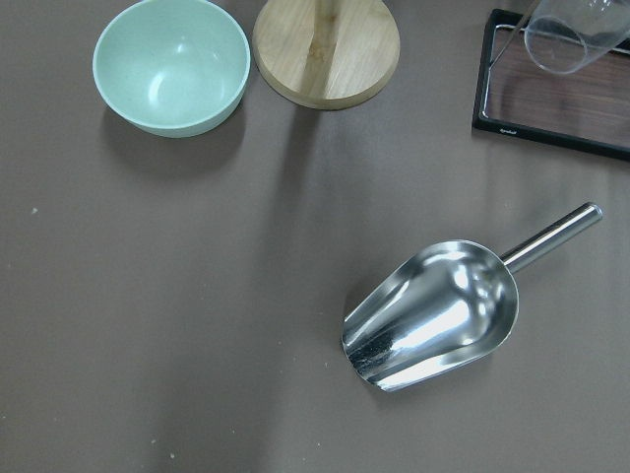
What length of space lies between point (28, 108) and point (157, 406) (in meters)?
0.307

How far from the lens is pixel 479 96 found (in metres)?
0.451

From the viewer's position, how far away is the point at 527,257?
37.6cm

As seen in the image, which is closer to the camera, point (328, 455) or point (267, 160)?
point (328, 455)

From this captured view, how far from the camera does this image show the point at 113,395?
1.230ft

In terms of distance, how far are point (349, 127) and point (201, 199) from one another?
0.159m

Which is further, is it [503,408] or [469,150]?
[469,150]

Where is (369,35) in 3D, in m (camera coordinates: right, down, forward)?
(0.054, -0.201, 0.460)

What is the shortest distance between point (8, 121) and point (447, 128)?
0.424 m

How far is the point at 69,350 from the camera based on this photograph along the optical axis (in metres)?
0.383

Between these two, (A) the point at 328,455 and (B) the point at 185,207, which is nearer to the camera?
(A) the point at 328,455

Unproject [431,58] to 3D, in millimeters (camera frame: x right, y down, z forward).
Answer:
(119, -182, 469)

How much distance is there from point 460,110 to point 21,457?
49.3 centimetres

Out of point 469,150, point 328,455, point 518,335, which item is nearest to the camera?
point 328,455

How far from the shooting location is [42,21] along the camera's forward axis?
461 millimetres

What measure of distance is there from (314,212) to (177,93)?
0.176 metres

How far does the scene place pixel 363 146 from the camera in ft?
1.447

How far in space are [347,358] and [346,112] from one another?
23.4cm

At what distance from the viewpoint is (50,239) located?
1.330 feet

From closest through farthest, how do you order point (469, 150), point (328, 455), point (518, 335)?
point (328, 455), point (518, 335), point (469, 150)

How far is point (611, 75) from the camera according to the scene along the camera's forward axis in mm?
469

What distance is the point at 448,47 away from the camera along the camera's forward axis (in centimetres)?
47.3

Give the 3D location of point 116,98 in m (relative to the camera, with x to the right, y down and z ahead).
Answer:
(-0.176, -0.121, 0.401)
